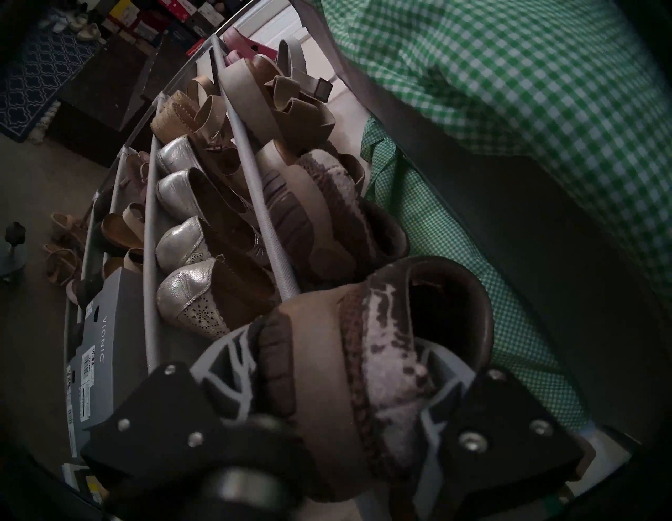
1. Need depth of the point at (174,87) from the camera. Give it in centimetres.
Close to 49.9 cm.
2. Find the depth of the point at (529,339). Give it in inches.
The point at (529,339) sits about 11.7 in away.
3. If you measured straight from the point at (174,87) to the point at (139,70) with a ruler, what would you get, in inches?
It comes to 44.2 in.
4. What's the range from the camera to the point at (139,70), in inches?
Roughly 44.0 in.
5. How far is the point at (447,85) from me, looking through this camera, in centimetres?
Maybe 10.6 cm.
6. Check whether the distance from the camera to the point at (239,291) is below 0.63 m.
Yes.
